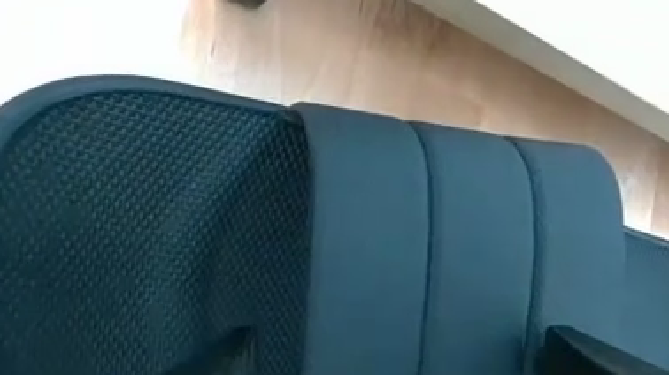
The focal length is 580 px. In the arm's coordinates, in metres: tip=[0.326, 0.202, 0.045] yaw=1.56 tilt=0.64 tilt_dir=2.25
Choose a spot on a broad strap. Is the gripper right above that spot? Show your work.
Broad strap: pixel (436, 329)
Going straight down, the gripper lands at: (404, 347)
Gap right in the picture ≈ -0.005 m (measured in the arm's xy plane; from this camera angle, the point appears right of the landing spot)
Gap up in the picture ≈ 0.005 m
Picture right, in the arm's axes = (cos(yaw), sin(yaw)) = (cos(1.56), sin(1.56)) = (0.011, 1.000)
Picture up, in the arm's axes = (-sin(yaw), cos(yaw)) = (-1.000, 0.011)
Move = gap right × picture right + gap up × picture up = -0.005 × (0.011, 1.000) + 0.005 × (-1.000, 0.011) = (-0.005, -0.005) m
New position = tip + move = (0.326, 0.202) + (-0.005, -0.005) = (0.321, 0.197) m
Length of the move = √((-0.005)² + (-0.005)²) = 0.007 m
Lined up (within 0.02 m)? 0.007 < 0.02, so yes
